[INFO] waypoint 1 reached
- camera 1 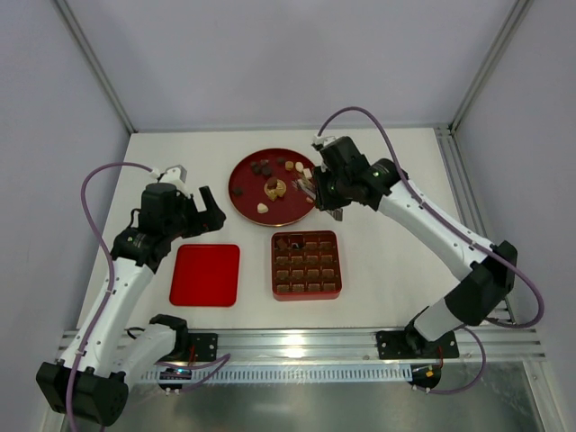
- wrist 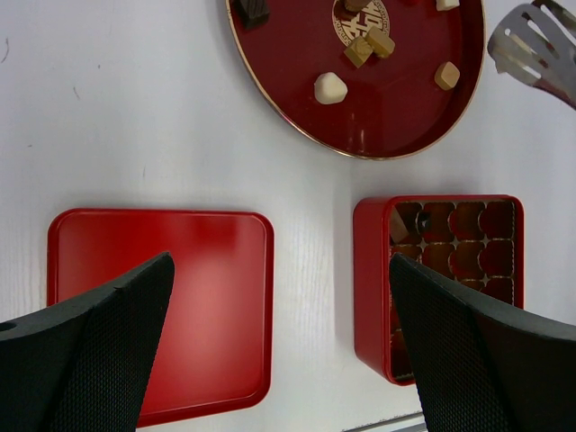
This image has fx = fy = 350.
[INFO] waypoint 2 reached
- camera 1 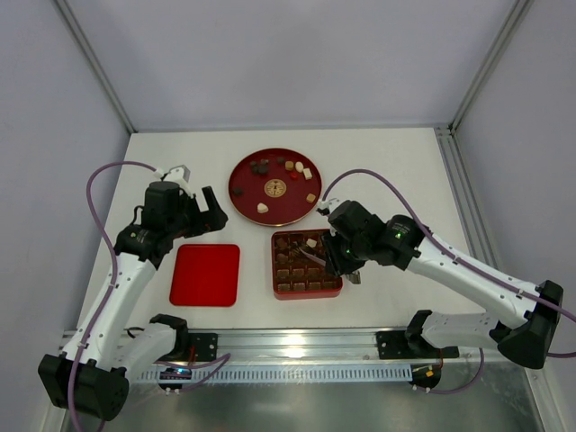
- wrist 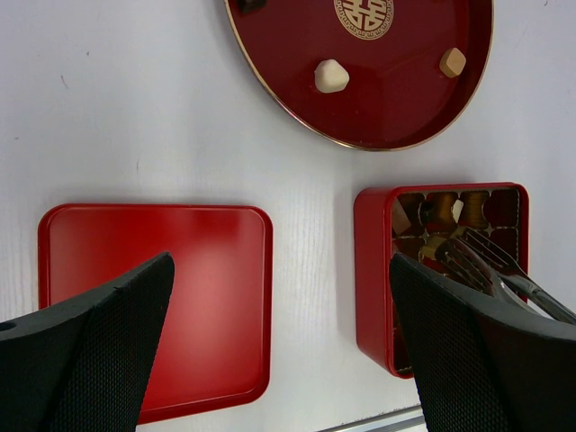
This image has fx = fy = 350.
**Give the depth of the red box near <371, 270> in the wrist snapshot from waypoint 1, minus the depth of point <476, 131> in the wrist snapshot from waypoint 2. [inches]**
-2.8 inches

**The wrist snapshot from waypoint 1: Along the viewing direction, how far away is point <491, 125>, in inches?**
Approx. 17.5 inches

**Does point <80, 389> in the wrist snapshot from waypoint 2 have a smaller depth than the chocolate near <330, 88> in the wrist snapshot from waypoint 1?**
Yes

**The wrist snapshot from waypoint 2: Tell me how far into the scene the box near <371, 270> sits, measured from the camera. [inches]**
Approx. 13.6 inches

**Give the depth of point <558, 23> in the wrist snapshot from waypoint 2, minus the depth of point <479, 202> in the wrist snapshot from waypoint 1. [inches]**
3.2 inches

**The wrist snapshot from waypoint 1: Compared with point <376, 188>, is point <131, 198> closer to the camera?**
Yes

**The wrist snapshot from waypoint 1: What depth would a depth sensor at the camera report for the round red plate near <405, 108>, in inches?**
Approx. 15.4 inches

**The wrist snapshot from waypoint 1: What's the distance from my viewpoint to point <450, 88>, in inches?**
Approx. 16.0 inches

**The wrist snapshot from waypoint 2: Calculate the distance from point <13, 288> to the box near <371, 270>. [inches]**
Approx. 11.8 inches

